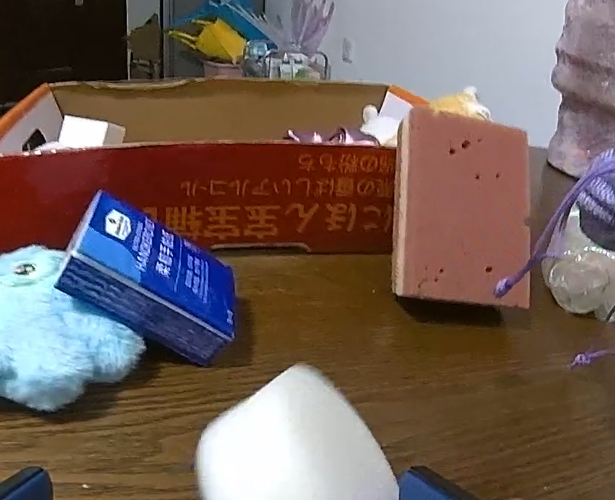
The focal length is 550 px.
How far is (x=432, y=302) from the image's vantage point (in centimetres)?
29.8

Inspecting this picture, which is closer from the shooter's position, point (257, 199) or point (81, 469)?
point (81, 469)

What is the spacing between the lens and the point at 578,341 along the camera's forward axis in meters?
0.28

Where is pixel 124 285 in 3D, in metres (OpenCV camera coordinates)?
(-0.069, 0.013, 0.199)

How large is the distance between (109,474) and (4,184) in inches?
6.91

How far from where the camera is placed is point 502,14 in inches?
41.35

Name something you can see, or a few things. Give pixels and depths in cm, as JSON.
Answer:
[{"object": "blue plush toy", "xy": [27, 337], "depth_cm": 18.3}, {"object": "pink sponge", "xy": [460, 209], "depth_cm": 27.5}, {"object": "tilted blue box", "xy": [151, 278], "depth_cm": 20.4}, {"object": "white foam block", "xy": [298, 482], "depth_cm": 11.6}]

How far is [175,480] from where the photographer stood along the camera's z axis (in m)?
0.17

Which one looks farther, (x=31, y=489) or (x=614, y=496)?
(x=614, y=496)

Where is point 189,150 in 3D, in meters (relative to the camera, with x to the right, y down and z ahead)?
(-0.060, -0.053, 0.279)

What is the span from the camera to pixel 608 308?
0.978ft

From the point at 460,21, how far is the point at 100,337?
49.38 inches

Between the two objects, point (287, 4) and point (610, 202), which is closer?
point (610, 202)

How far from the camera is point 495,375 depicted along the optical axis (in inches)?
9.64

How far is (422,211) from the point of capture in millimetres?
274

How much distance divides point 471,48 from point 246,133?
880 mm

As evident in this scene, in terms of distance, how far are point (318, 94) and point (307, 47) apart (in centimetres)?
186.0

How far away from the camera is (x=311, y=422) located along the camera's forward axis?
5.17 inches
